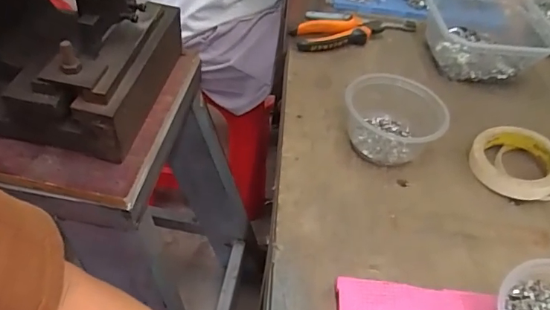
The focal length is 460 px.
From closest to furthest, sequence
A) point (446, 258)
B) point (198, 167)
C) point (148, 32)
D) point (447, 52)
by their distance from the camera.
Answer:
point (446, 258), point (148, 32), point (447, 52), point (198, 167)

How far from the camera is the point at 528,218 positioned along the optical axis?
50.5 cm

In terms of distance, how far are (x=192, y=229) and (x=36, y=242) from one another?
0.783 meters

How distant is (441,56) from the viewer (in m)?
0.677

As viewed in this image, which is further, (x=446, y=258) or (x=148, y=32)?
(x=148, y=32)

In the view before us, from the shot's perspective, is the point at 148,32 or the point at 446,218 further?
the point at 148,32

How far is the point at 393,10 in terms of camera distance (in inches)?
30.66

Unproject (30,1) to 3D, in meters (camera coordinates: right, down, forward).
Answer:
(-0.249, -0.157, 0.469)

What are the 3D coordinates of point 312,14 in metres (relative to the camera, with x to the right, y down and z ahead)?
(0.058, -0.220, 0.721)

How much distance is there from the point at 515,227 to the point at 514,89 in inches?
10.23

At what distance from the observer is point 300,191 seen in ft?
1.640

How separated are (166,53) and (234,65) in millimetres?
222

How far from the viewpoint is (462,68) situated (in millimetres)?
654

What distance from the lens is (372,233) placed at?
0.466 meters

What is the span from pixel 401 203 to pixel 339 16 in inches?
13.39

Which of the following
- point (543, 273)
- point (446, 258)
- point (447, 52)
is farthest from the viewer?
point (447, 52)

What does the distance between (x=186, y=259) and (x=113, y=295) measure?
836mm

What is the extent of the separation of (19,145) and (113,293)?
0.275 meters

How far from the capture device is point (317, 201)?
49.2 cm

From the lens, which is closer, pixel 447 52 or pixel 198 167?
pixel 447 52

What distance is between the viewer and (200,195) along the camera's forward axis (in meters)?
0.978

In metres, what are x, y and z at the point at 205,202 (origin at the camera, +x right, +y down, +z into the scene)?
(-0.150, 0.102, 0.994)

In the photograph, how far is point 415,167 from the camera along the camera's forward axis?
1.759 feet
